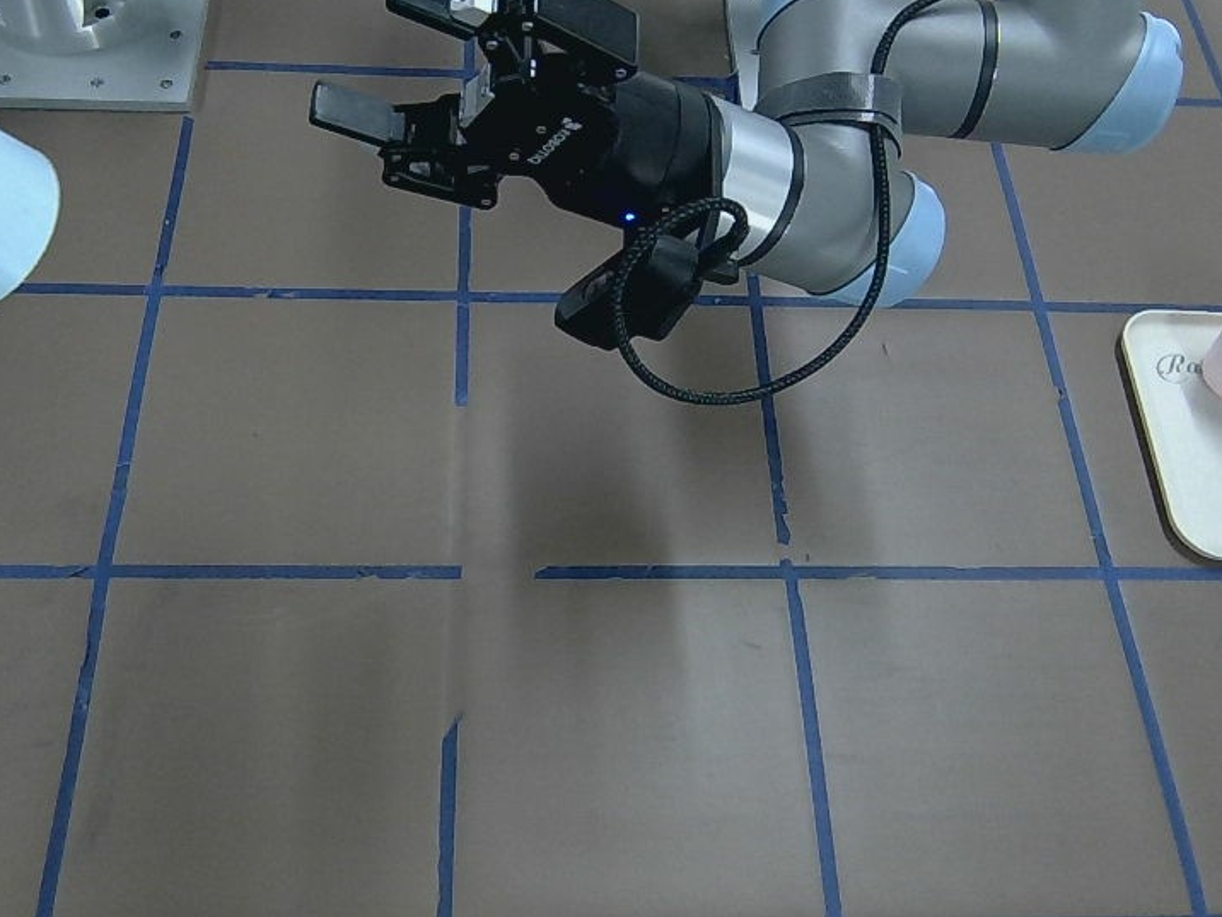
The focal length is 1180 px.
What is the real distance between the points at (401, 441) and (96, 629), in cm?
25.2
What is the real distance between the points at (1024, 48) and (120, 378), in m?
0.675
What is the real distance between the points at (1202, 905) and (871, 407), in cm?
40.0
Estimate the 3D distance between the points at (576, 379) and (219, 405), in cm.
27.6
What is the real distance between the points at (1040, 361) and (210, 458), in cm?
66.4
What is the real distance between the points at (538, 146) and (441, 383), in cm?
39.7
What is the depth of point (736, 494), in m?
0.894
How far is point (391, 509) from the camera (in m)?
0.869
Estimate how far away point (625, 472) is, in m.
0.900
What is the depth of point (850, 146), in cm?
60.5
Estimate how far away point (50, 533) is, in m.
0.852
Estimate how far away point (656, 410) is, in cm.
92.3
